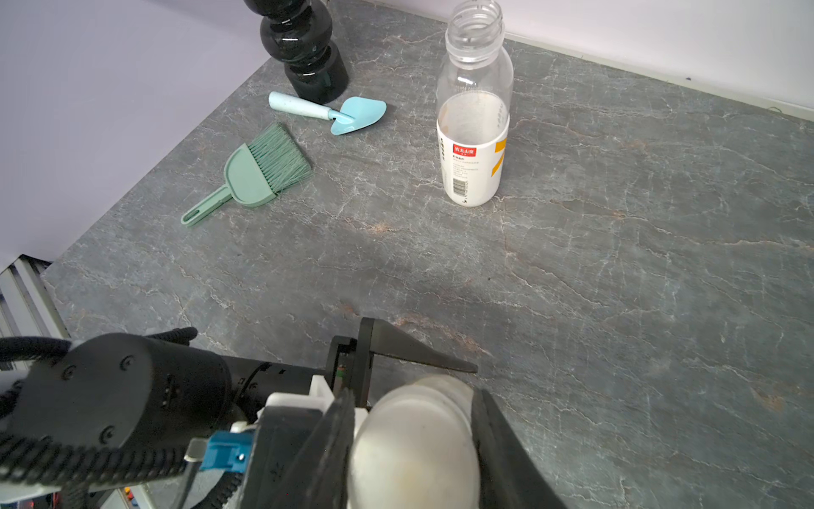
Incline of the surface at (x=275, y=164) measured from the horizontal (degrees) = 4°
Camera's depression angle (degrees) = 64°
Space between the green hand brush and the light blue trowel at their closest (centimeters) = 1.9 centimeters
